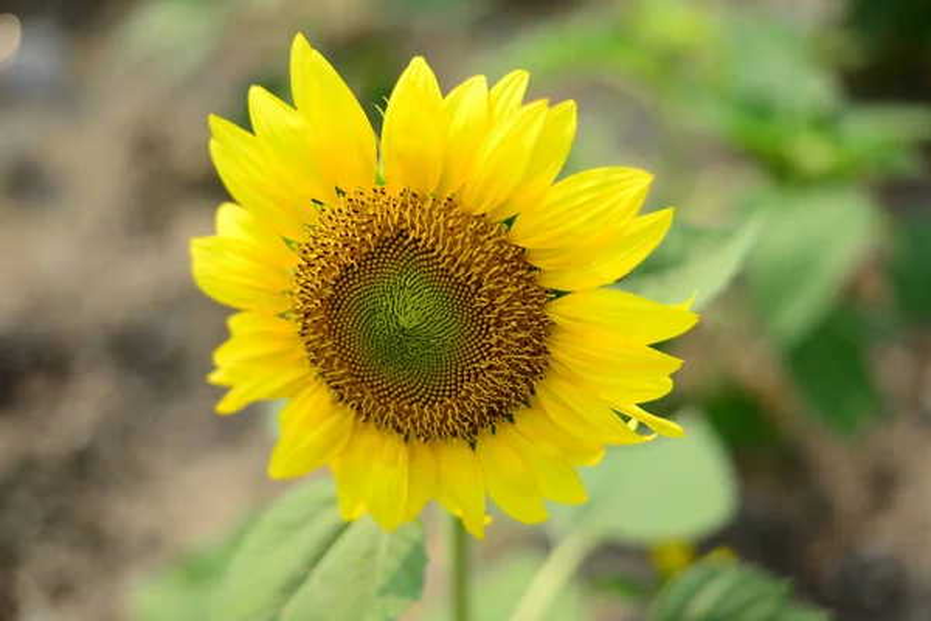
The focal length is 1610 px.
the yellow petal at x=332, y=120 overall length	4.4 centimeters
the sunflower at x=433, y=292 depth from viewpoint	45.5 centimeters
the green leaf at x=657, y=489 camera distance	59.7 centimeters
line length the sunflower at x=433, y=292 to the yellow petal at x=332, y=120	5.8 centimeters
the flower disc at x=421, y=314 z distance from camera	45.7 centimeters
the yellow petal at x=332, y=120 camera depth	42.9 centimeters
